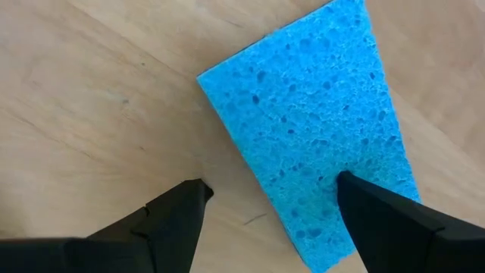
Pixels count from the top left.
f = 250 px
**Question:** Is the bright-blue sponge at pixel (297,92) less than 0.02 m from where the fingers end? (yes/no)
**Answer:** No

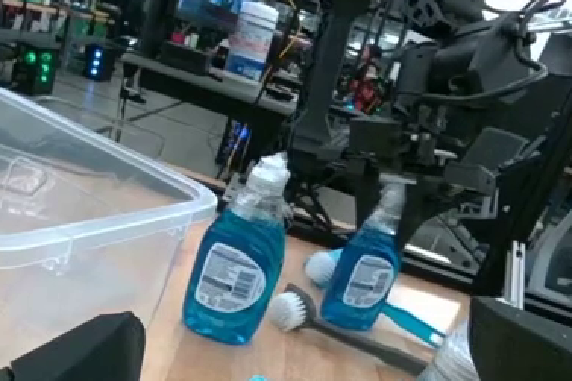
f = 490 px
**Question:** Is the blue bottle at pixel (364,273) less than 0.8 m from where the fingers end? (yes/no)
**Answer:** Yes

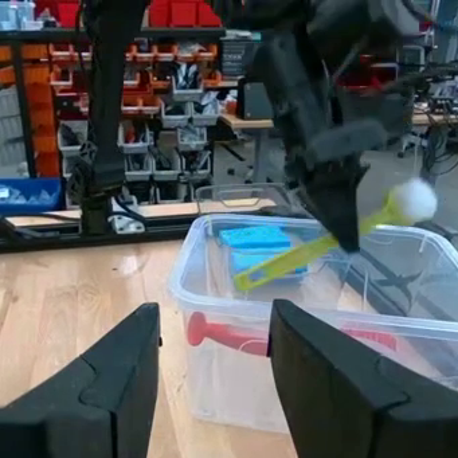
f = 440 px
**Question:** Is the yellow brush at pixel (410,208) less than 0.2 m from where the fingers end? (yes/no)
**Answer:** No

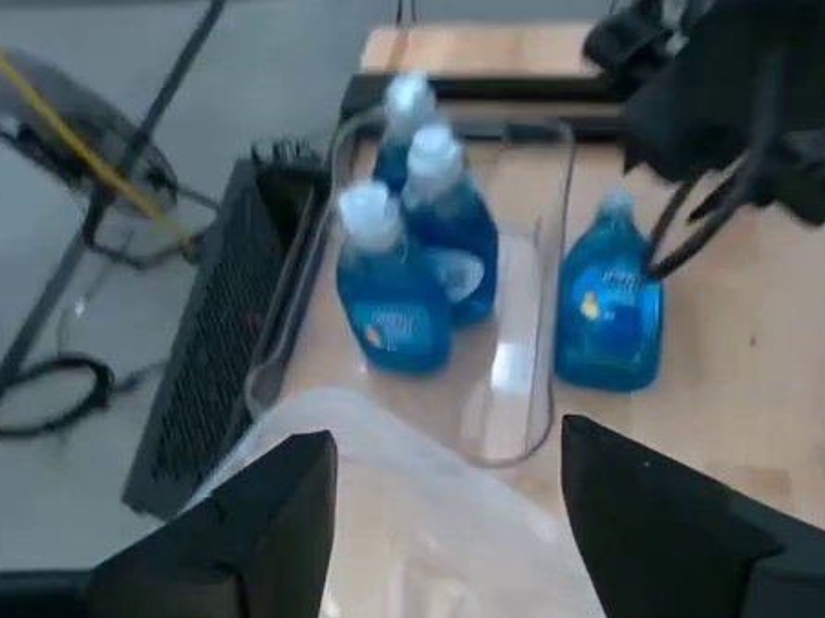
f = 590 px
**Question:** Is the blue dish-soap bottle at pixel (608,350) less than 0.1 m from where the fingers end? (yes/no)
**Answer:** No

